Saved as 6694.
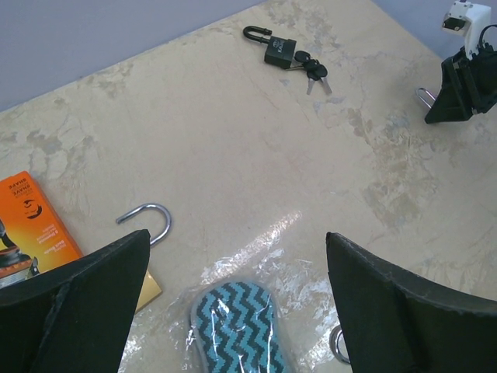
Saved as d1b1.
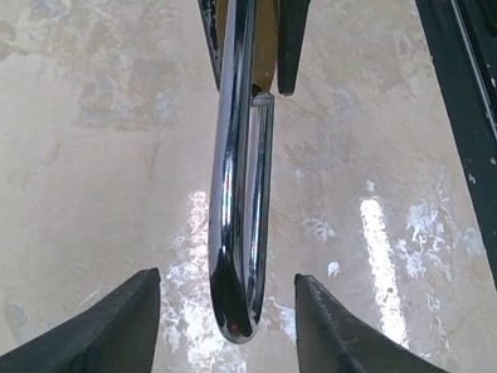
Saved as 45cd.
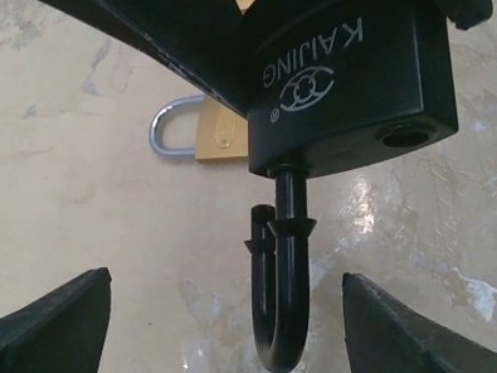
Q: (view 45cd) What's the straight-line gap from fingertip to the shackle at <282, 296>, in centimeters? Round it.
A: 3
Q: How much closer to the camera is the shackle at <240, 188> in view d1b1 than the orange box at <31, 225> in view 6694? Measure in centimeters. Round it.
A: 23
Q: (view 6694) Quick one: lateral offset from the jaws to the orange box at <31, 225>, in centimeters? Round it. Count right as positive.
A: -24
